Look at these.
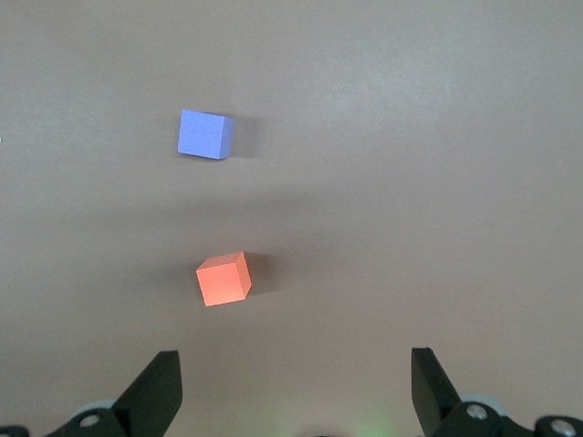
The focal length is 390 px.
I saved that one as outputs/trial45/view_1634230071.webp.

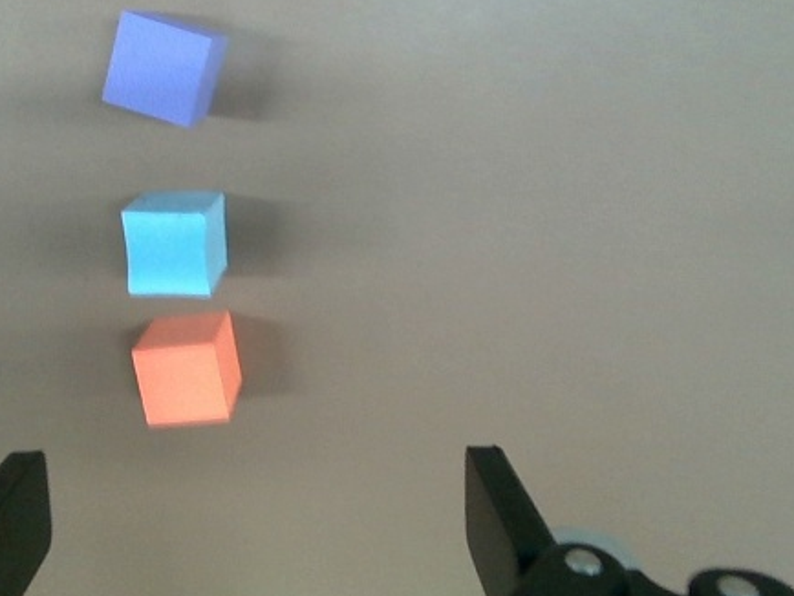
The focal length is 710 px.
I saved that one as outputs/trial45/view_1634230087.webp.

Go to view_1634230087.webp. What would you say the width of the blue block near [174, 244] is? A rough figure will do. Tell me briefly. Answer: Edge to edge, the blue block near [174, 244] spans 8 centimetres.
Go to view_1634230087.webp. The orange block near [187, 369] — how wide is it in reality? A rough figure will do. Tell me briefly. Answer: Side to side, the width of the orange block near [187, 369] is about 8 centimetres.
